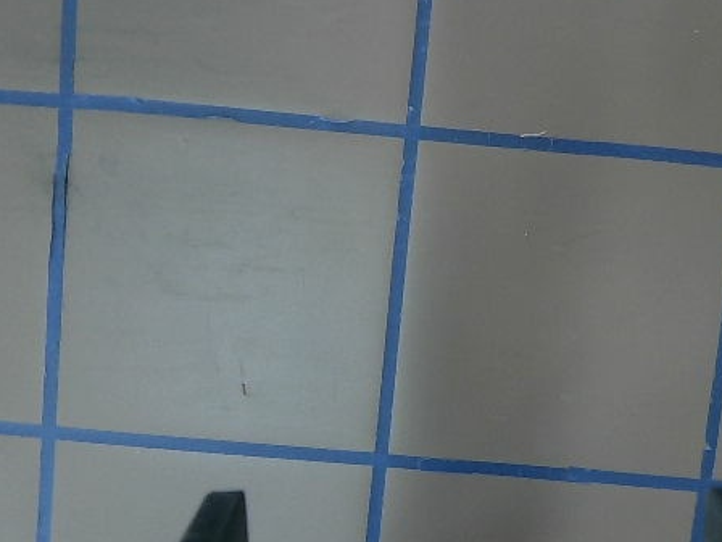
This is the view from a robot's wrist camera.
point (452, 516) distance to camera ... 55.6 cm
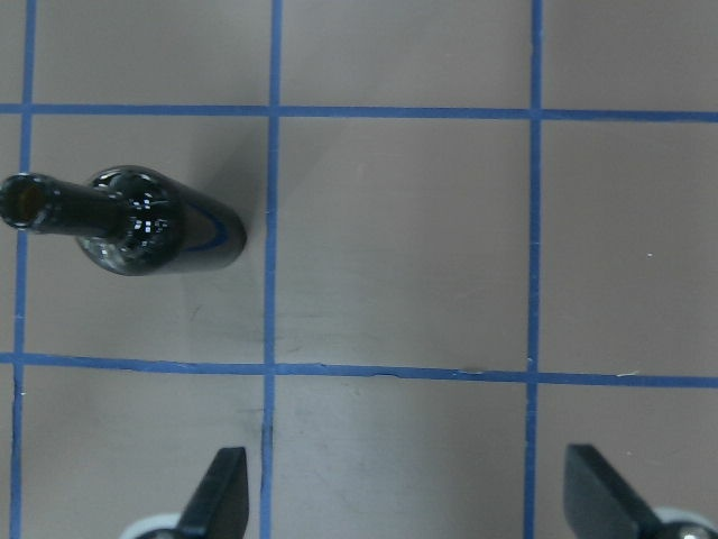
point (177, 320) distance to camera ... 48.5 cm
